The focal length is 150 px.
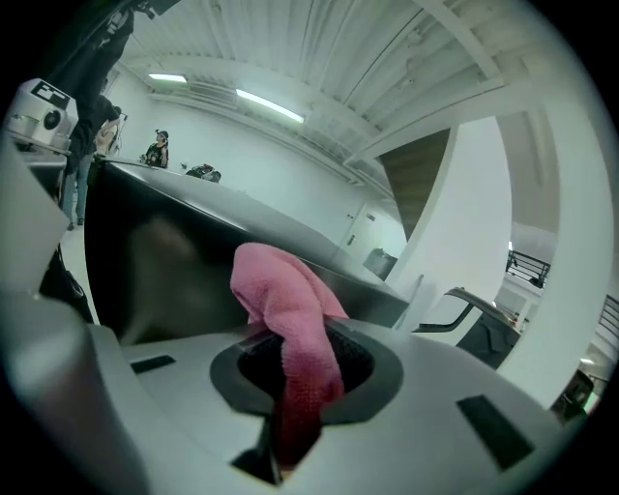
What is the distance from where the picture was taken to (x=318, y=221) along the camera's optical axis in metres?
3.571

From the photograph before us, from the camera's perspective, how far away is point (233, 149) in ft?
9.285

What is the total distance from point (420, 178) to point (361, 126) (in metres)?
1.101

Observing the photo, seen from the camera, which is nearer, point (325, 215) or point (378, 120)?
point (378, 120)

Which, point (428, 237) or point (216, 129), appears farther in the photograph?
point (216, 129)

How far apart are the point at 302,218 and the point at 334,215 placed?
0.803 meters

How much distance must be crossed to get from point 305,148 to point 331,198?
1303mm

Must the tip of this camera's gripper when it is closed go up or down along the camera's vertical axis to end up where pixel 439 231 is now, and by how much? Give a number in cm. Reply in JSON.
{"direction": "up", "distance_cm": 15.1}

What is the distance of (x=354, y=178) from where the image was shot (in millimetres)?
2964

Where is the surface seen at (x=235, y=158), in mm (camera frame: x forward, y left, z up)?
(2903, 1653, 2003)

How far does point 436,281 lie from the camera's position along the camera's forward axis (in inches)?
39.80

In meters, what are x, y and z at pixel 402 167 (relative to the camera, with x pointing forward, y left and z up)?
(1.787, -1.415, 1.135)

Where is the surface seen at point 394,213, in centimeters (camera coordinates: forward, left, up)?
(370.3, -244.5, 87.9)

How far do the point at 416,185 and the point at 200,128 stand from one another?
185.38 inches

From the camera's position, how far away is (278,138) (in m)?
2.859

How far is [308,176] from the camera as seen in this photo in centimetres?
324.6

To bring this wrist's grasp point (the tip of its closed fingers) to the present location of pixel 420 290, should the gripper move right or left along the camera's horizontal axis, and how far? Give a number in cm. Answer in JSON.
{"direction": "right", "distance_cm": 93.3}

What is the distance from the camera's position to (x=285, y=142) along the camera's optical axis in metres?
2.907

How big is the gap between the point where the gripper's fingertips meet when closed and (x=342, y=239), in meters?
3.774

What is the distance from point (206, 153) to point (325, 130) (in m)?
2.774

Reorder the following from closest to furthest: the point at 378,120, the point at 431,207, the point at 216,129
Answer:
the point at 431,207 < the point at 378,120 < the point at 216,129

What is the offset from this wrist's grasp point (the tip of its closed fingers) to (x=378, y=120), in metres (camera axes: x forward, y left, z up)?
(1.390, -0.971, 1.724)

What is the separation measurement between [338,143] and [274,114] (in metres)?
1.479

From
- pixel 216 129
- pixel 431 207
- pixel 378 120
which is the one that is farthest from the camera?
pixel 216 129

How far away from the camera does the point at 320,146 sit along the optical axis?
292.3cm

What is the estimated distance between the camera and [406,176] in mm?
1829

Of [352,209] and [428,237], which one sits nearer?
[428,237]
